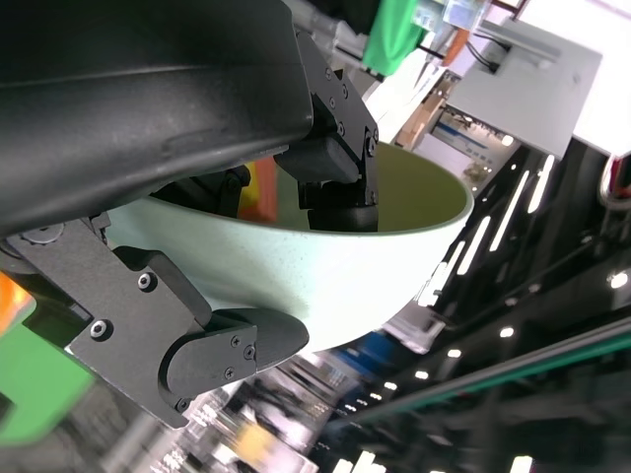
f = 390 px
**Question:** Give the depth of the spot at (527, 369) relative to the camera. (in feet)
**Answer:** 13.7 feet

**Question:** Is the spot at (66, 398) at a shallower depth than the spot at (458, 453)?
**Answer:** yep

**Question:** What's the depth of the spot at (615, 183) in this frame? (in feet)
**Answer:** 15.2 feet

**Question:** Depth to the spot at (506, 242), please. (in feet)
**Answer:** 19.2 feet

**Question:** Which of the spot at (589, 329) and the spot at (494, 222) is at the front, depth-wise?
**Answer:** the spot at (589, 329)

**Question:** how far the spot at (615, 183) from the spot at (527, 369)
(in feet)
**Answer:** 8.3 feet

